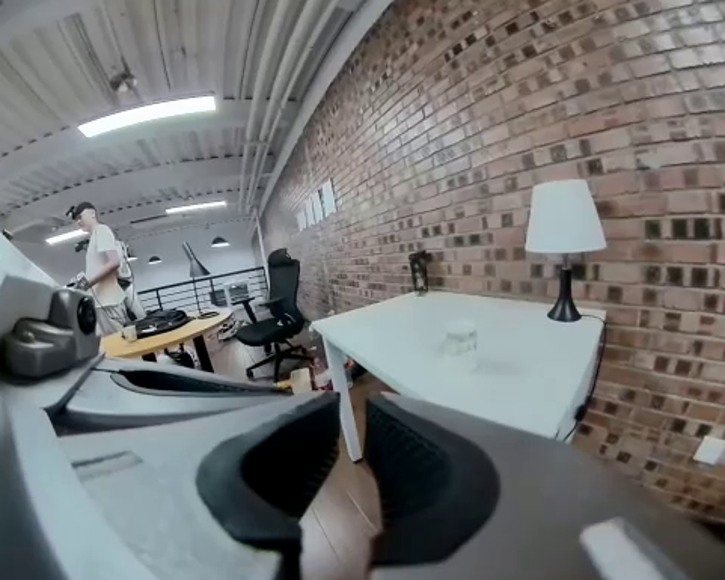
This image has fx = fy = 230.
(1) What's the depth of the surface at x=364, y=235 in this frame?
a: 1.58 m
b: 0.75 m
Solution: a
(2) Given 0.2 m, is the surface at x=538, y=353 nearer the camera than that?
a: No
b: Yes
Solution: a
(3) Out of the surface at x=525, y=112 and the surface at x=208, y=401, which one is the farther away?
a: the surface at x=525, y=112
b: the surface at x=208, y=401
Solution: a
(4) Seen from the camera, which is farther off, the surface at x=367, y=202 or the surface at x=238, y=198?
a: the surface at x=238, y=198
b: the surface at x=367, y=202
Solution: a
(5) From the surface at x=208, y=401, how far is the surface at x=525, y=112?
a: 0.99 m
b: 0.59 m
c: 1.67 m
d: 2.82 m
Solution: a
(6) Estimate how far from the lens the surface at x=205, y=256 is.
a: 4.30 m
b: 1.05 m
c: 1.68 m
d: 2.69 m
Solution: a
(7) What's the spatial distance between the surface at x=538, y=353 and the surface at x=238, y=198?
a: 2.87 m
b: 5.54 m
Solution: b
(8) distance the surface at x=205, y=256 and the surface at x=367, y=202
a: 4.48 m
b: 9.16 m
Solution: a
